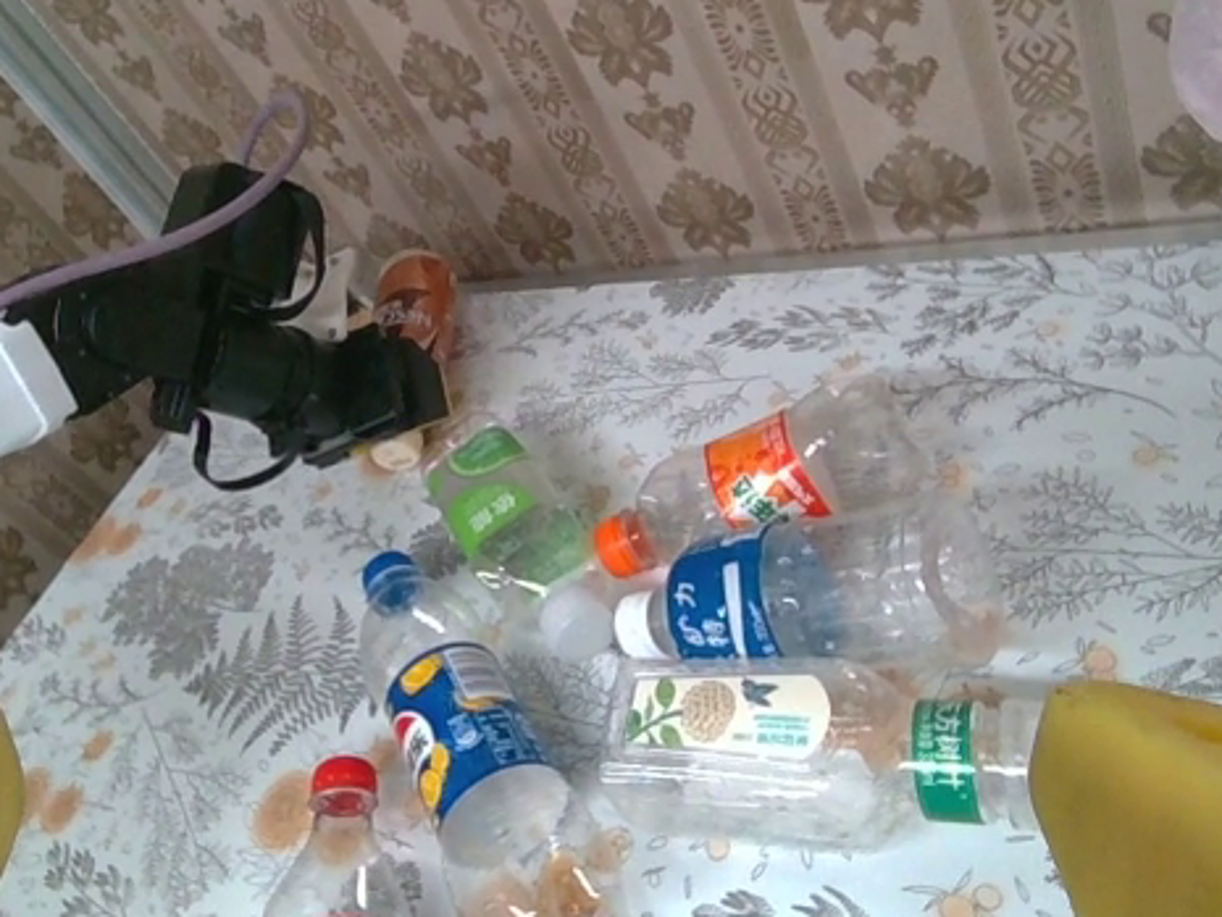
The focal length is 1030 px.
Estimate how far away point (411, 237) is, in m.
0.83
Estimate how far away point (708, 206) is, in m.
0.67
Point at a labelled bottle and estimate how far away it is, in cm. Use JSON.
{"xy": [892, 587], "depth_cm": 36.7}
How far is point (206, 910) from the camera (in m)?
0.50
